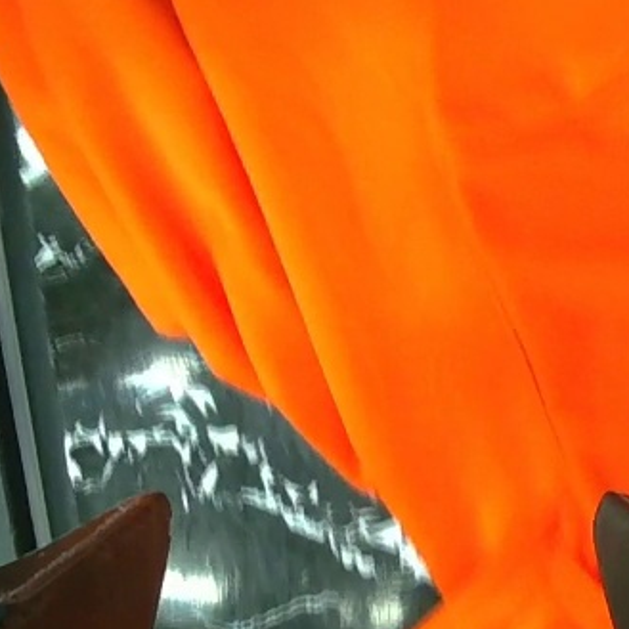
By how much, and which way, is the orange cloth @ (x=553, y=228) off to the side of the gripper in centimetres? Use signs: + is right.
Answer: 4.5
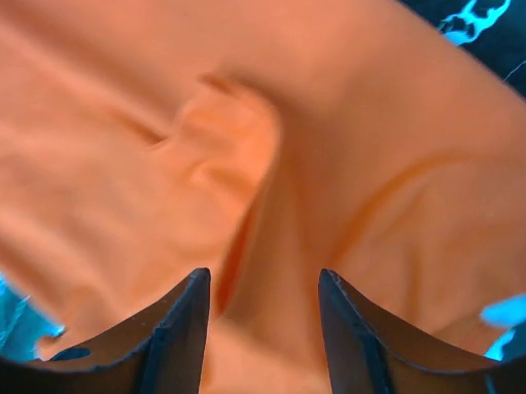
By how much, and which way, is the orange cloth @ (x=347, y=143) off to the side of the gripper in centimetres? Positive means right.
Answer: 4.4
